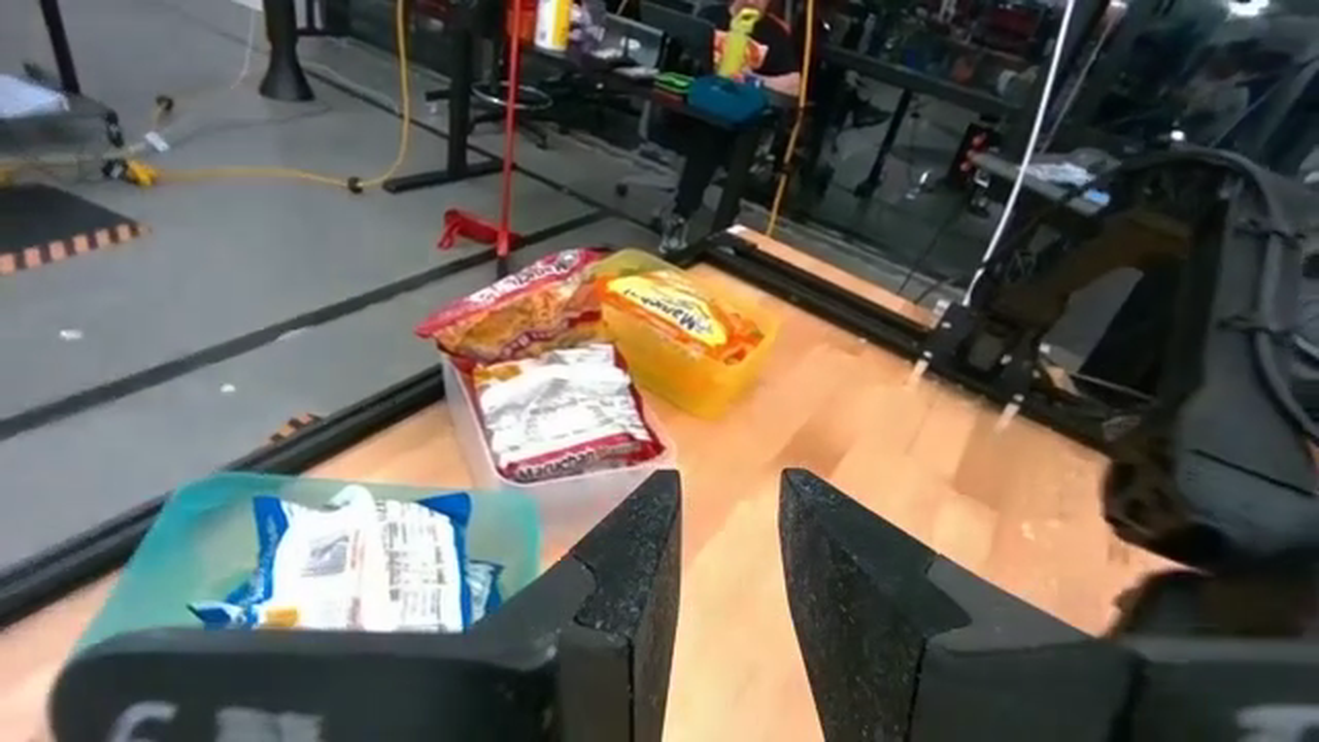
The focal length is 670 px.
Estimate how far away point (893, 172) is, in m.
3.642
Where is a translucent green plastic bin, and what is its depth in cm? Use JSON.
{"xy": [194, 559], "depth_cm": 35.1}
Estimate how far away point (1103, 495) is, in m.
0.329
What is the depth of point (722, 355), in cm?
57.7
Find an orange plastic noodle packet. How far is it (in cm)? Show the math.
Position in the image: (528, 316)
Endpoints: (420, 335), (594, 292)
Span in the image = √((594 − 420)² + (335 − 292)²) = 179 px
Physical span ≈ 12.3 cm
Distance from the camera = focal length × physical span / span in the image = 670 × 12.3 / 179 = 46.0 cm
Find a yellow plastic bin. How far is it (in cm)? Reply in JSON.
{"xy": [697, 382], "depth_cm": 58.4}
